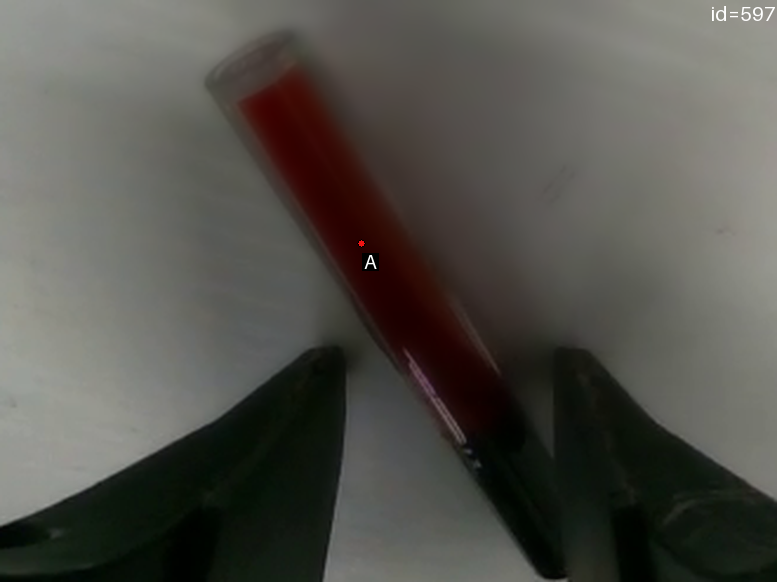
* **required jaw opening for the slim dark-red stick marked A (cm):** 1.3
